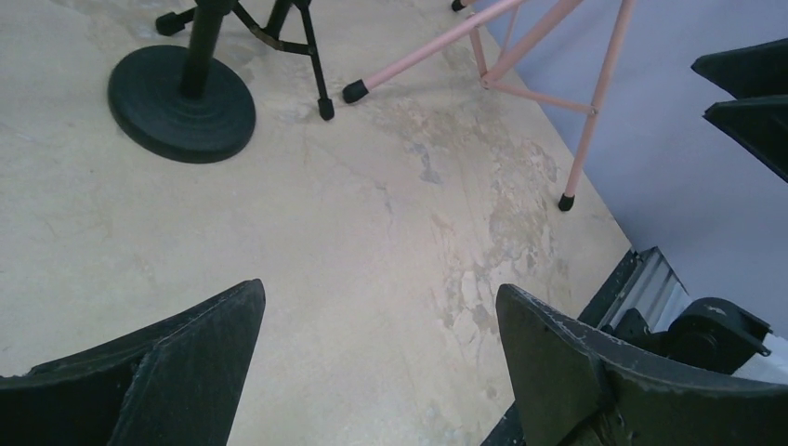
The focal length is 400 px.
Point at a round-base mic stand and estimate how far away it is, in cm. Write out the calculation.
Location: (181, 102)
Edge pixels: (109, 98), (237, 75)
Size in the image = √((237 − 109)² + (98 − 75)²) = 130 px
Physical size ≈ 10.3 cm
Distance = focal length × physical size / size in the image = 400 × 10.3 / 130 = 31.7 cm
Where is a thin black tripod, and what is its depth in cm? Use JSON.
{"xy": [171, 23], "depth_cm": 34.7}
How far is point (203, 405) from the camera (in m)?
0.102
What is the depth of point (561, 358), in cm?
9.1
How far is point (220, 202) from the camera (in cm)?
32.0
